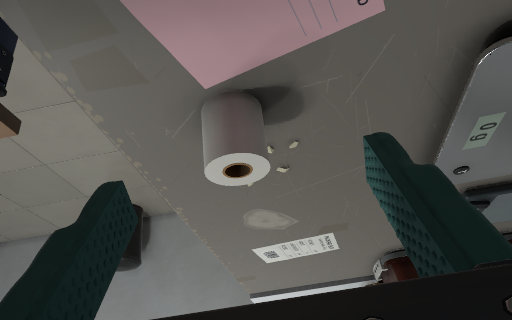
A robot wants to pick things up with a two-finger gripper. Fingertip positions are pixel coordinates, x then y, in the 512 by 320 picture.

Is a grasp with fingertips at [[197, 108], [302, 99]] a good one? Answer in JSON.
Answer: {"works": false, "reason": "misses"}

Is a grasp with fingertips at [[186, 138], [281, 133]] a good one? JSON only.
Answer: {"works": true}

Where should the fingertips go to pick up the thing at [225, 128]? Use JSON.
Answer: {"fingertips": [[191, 144], [277, 136]]}

